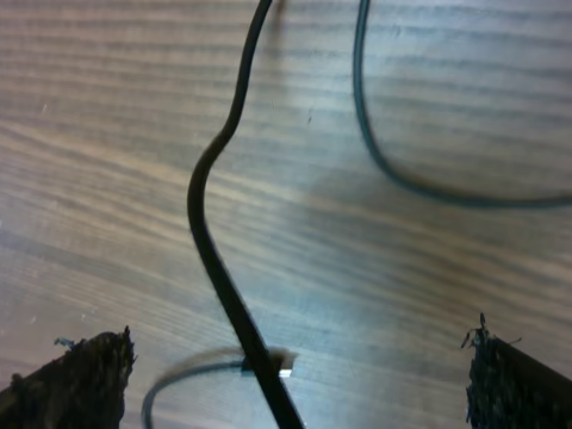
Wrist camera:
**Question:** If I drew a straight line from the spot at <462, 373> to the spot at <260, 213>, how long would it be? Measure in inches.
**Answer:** 5 in

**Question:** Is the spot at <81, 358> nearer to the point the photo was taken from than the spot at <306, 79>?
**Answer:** Yes

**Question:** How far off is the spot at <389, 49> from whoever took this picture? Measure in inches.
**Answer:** 7 in

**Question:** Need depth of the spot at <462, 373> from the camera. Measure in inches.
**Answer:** 8 in

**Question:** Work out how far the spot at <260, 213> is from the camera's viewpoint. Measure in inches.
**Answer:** 8 in

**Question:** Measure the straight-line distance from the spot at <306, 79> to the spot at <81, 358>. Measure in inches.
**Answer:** 6 in

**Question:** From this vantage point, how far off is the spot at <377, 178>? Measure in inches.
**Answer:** 7 in

